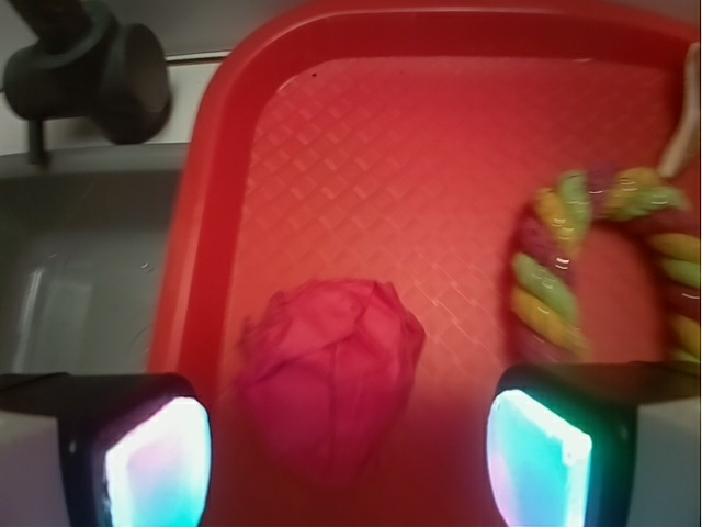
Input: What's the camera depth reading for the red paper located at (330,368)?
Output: approximately 0.078 m
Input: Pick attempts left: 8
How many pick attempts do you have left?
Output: 8 attempts.
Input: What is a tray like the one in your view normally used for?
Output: It's normally used for carrying or holding food and other small items.
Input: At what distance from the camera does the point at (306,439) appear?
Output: approximately 0.078 m
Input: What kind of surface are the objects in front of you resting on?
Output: A red, textured plastic tray.
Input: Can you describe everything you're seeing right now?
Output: I'm looking down at a red tray with a woven-looking texture, with a crumpled pinkish-red bundle between my two gripper fingers. To the right is a curved, twisted object in yellow, green and dark red, with part of a pale object above it. On the left there's a grey area, with a dark fitting in the upper corner.
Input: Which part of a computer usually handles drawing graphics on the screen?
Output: The GPU, or graphics processor.
